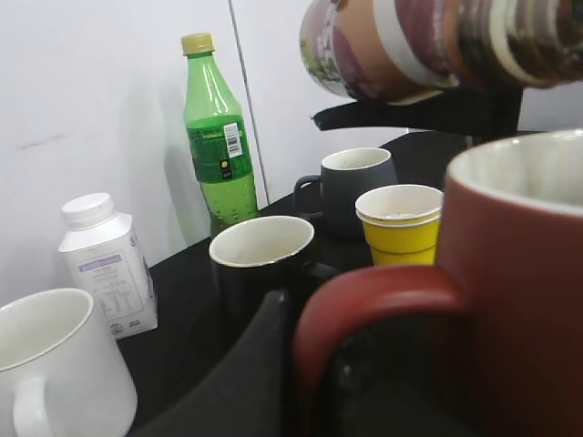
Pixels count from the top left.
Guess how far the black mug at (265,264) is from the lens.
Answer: 29.9 cm
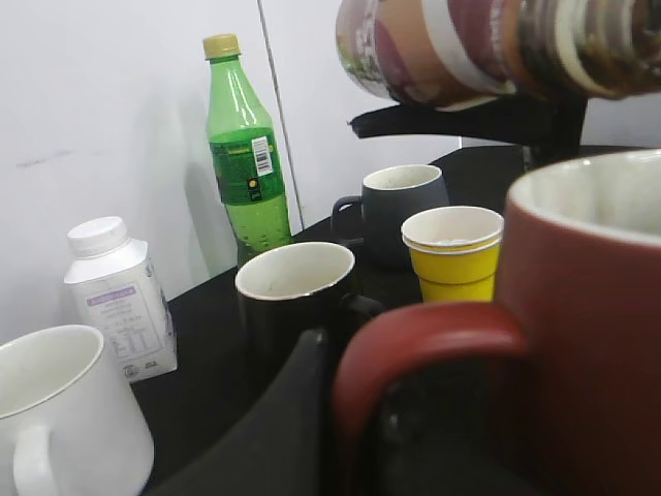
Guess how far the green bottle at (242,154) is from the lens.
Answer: 44.4 cm
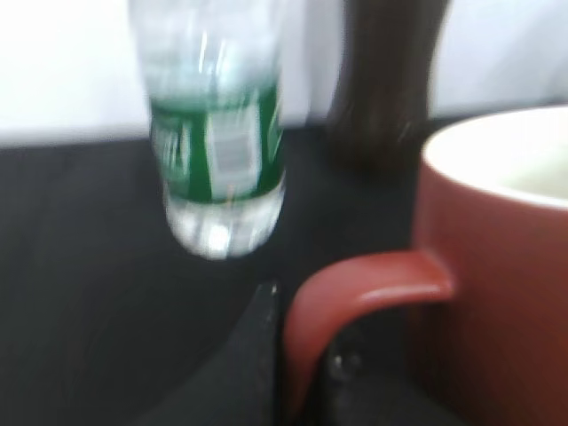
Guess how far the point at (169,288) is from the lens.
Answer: 18.2 cm
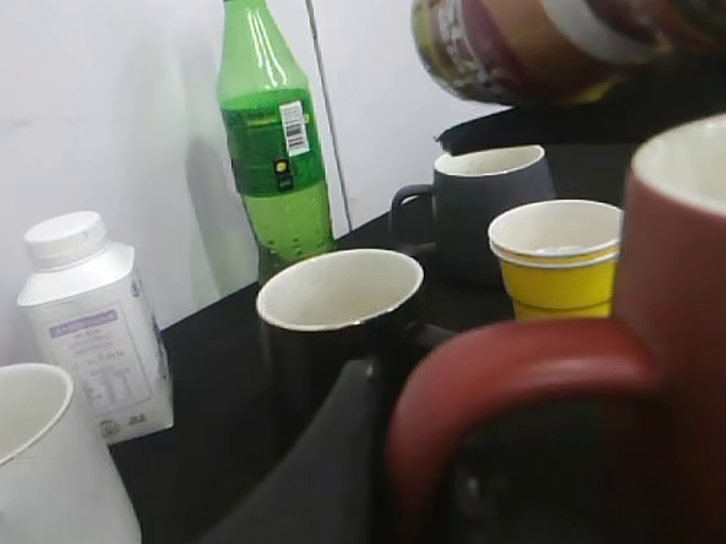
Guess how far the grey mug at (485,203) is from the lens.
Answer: 46.1 cm
